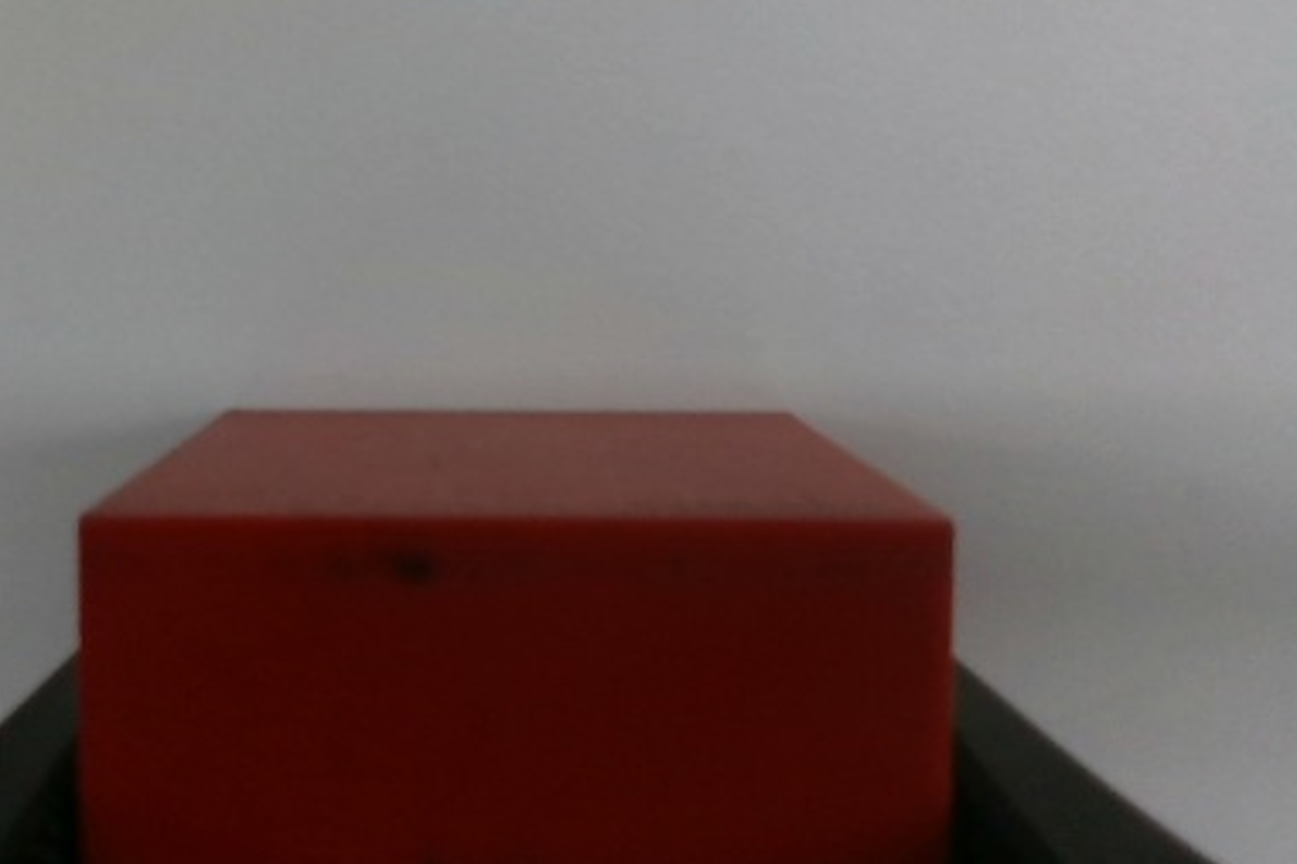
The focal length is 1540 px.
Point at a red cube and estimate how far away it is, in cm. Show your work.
Position in the image: (513, 657)
Endpoints: (83, 686), (947, 686)
Size in pixels = 947 - 83 = 864 px
Actual size ~ 5.1 cm
Depth = focal length * actual size / size in pixels = 1540 * 5.1 / 864 = 9.1 cm
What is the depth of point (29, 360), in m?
0.143
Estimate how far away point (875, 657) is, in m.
0.092
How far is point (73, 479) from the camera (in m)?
0.144
